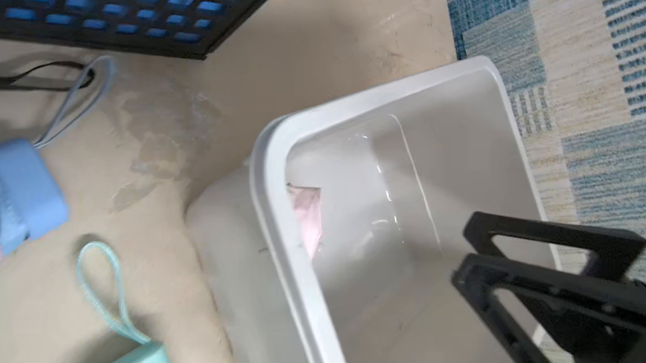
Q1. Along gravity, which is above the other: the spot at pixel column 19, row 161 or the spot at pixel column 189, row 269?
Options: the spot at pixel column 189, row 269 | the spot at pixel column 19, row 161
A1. the spot at pixel column 19, row 161

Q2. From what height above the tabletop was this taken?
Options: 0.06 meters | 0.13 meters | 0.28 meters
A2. 0.28 meters

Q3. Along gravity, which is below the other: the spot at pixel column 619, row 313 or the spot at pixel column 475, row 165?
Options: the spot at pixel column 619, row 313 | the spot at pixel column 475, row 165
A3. the spot at pixel column 475, row 165

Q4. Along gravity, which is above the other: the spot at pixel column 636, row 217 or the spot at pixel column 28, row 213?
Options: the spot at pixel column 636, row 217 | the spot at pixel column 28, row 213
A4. the spot at pixel column 636, row 217

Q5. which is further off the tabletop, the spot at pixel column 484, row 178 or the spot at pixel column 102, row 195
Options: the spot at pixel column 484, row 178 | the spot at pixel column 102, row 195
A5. the spot at pixel column 484, row 178

